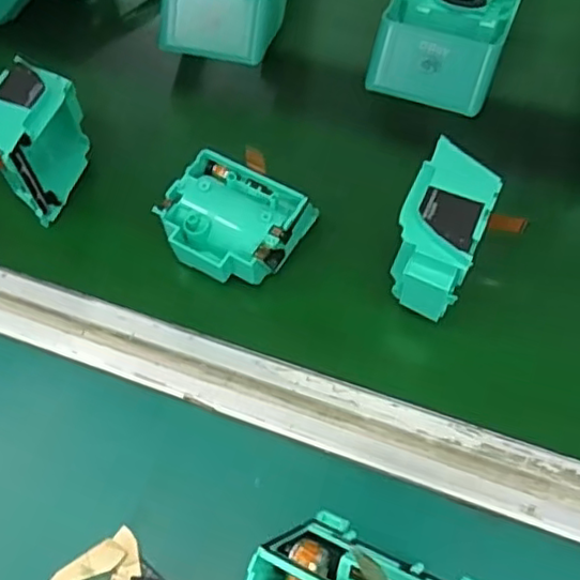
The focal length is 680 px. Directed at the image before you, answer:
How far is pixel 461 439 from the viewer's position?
0.359m

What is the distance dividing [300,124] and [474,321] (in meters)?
0.181

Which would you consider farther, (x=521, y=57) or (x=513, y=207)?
(x=521, y=57)

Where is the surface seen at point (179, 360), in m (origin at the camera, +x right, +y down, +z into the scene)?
(-0.063, 0.040, 0.382)

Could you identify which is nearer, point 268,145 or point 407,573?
point 407,573

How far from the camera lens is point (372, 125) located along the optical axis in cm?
47.1

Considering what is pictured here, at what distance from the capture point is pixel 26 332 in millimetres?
390

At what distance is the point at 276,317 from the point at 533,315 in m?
0.152

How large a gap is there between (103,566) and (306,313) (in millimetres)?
175

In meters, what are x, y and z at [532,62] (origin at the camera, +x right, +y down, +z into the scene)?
(0.175, -0.164, 0.492)

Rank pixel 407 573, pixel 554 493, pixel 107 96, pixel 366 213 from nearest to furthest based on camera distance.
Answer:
pixel 407 573 < pixel 554 493 < pixel 366 213 < pixel 107 96

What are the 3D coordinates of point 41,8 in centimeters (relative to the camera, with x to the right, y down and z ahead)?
(-20.5, -23.2, 53.8)

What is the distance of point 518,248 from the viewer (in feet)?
1.410

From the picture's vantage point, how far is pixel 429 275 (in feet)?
1.141

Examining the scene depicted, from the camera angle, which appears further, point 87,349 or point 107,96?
point 107,96

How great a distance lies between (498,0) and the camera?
19.20 inches

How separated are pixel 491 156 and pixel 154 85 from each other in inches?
9.74

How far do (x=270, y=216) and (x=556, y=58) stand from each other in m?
0.263

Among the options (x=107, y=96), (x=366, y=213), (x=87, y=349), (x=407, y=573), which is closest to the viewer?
(x=407, y=573)

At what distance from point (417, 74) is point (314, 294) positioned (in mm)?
163

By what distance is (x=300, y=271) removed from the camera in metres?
0.411

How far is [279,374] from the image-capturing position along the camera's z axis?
1.239ft

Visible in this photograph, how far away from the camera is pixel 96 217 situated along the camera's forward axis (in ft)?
1.459
